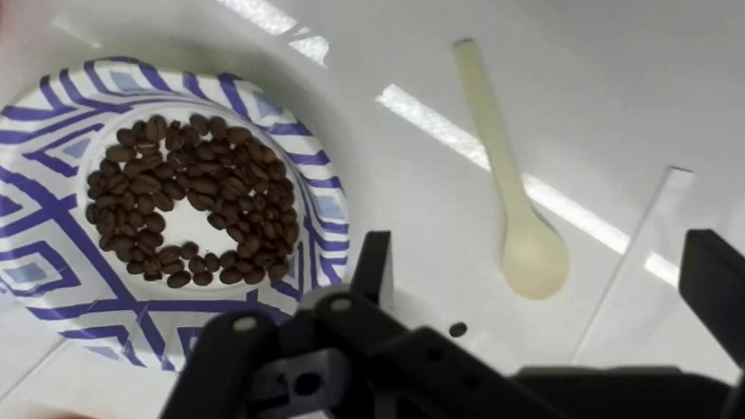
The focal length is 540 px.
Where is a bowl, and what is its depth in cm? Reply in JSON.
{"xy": [137, 319], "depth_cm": 25.7}
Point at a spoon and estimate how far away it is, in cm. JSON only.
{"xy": [533, 246], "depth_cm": 29.9}
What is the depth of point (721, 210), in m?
0.302
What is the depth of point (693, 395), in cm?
9.0
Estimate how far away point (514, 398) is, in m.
0.080
